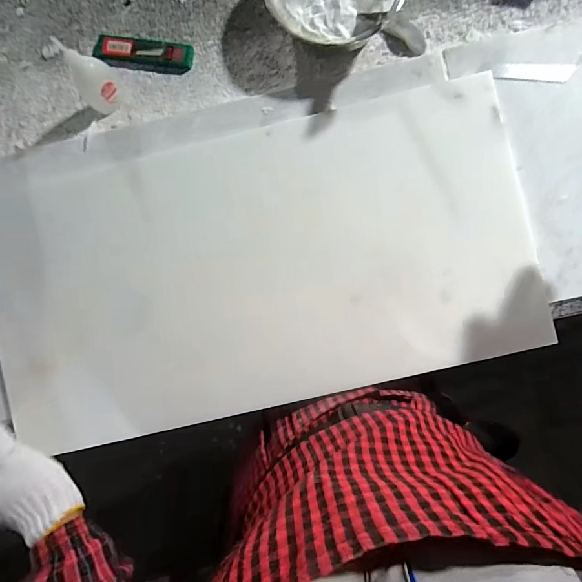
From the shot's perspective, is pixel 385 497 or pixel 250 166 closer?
pixel 385 497

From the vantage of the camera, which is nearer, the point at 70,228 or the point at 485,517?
the point at 485,517

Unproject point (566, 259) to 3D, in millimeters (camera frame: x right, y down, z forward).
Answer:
(303, -35, 390)

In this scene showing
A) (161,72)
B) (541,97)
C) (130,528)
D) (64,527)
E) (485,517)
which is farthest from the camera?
(130,528)

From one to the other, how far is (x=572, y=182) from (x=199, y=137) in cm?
42.4

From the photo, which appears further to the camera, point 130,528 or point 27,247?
point 130,528

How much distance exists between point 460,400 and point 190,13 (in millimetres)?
1249

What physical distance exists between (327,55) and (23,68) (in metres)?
0.365

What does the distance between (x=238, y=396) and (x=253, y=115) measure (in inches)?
12.69

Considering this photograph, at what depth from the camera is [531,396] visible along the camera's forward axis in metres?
1.101

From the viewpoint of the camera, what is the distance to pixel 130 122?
1.485 ft

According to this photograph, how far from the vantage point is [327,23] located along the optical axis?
0.398 metres

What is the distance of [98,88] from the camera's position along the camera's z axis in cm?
42.1

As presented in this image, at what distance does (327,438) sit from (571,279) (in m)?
0.316

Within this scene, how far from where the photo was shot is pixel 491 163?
397 mm

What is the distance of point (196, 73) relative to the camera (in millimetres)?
451

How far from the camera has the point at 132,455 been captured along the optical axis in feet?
3.939

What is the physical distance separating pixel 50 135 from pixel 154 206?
0.526 feet

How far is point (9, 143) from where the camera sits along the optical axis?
464 mm

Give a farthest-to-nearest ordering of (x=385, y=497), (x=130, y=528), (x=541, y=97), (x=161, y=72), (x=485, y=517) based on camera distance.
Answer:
(x=130, y=528)
(x=161, y=72)
(x=541, y=97)
(x=385, y=497)
(x=485, y=517)

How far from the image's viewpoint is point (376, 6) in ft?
1.269

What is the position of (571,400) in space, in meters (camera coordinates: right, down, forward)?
(0.825, 0.322, 1.026)

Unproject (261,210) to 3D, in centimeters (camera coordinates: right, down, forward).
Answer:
(-3.2, -9.3, 43.6)
